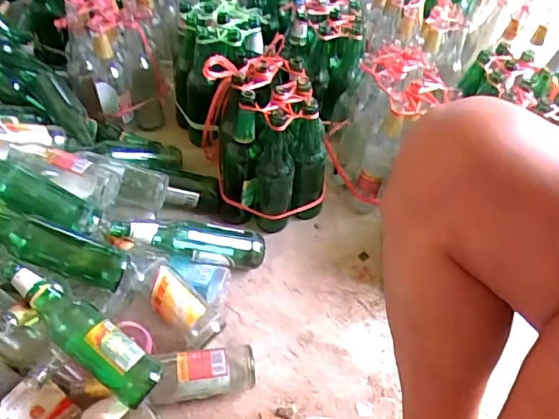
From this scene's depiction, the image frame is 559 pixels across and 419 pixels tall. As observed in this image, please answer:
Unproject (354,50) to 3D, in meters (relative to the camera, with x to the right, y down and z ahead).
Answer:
(0.158, -0.335, 1.096)

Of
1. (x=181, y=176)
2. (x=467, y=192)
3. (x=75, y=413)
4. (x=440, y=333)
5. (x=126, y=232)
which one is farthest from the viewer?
(x=181, y=176)

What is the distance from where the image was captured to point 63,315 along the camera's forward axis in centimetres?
69.3

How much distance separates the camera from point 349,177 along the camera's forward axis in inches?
42.90

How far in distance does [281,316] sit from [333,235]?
8.19 inches

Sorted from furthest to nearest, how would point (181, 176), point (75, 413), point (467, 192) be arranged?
point (181, 176)
point (75, 413)
point (467, 192)

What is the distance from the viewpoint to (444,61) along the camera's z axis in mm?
1162

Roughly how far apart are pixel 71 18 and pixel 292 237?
61.0cm

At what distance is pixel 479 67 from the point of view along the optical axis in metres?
1.01

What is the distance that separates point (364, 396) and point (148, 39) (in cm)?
86.2

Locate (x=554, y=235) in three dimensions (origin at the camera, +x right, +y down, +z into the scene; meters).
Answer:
(0.195, 0.018, 0.370)

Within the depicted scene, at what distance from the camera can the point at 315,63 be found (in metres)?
1.11

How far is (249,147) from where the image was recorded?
91.7 centimetres

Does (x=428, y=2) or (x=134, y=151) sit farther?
(x=428, y=2)

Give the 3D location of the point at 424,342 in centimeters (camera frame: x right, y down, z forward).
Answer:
(13.6, 12.5, 48.9)

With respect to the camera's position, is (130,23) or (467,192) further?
(130,23)

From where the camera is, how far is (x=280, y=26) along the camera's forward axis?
1.26 metres

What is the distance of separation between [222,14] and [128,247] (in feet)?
1.64

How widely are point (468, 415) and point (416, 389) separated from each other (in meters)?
0.06

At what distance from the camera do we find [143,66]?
1.12 m

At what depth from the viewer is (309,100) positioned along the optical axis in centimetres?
88.3

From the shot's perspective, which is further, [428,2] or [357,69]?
[428,2]

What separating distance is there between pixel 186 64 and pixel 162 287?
50.5cm
